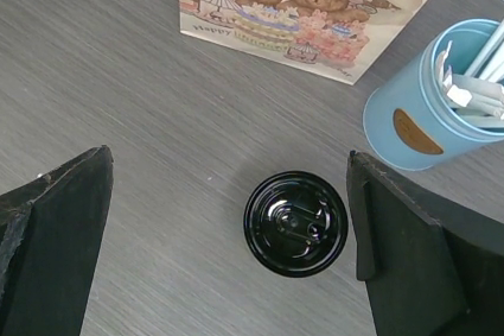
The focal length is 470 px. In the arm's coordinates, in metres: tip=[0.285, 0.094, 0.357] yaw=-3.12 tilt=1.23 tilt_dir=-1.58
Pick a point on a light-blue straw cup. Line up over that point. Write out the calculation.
Light-blue straw cup: at (431, 113)
Going straight down, the gripper lands at: (196, 241)
Offset right in the image: about 0.190 m
Offset up in the image: about 0.098 m
Image right, in the arm's axes = (cos(yaw), sin(yaw)) = (cos(-3.12), sin(-3.12)) = (-1.000, -0.022)
Image up, in the arm's axes = (-sin(yaw), cos(yaw)) = (0.022, -1.000)
Move = offset right * image right + offset up * image up = 0.190 * (-1.000, -0.022) + 0.098 * (0.022, -1.000) = (-0.188, -0.102) m
Goal = tip + move = (0.285, 0.094) + (-0.188, -0.102) = (0.097, -0.008) m
Distance to move = sqrt((-0.188)^2 + (-0.102)^2) = 0.214 m
Lined up already (within 0.02 m)? 0.214 >= 0.02, so no
